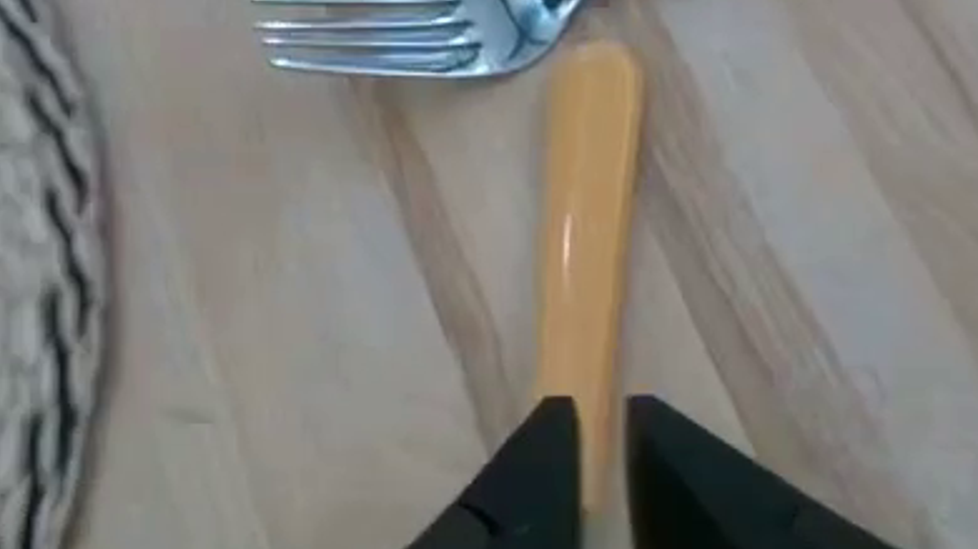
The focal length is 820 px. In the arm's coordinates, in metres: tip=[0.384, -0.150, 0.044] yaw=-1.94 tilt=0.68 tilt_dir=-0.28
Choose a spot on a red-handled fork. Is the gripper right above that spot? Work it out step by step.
Red-handled fork: pixel (465, 23)
Spot straight below the gripper: (590, 465)
Offset right in the picture ≈ -0.025 m
Offset up in the picture ≈ 0.097 m
Picture right, in the arm's axes = (cos(yaw), sin(yaw)) = (cos(-1.94), sin(-1.94)) = (-0.361, -0.933)
Picture up, in the arm's axes = (-sin(yaw), cos(yaw)) = (0.933, -0.361)
Move = offset right × picture right + offset up × picture up = -0.025 × (-0.361, -0.933) + 0.097 × (0.933, -0.361) = (0.100, -0.012) m
Goal = tip + move = (0.384, -0.150) + (0.100, -0.012) = (0.484, -0.162) m
Distance to move = √(0.100² + (-0.012)²) = 0.101 m
Lined up (within 0.02 m)? 0.101 ≥ 0.02, so no
